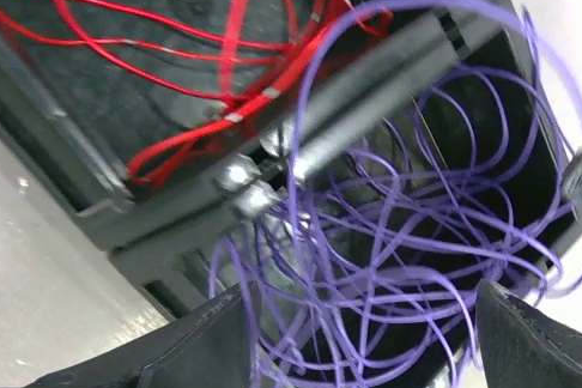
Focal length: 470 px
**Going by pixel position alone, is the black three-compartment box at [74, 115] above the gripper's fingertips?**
Yep.

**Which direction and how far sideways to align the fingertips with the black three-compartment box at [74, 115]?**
9.5 cm to the left.

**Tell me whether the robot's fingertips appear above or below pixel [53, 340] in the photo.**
Above.

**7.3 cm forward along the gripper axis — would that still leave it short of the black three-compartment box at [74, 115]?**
Nope.

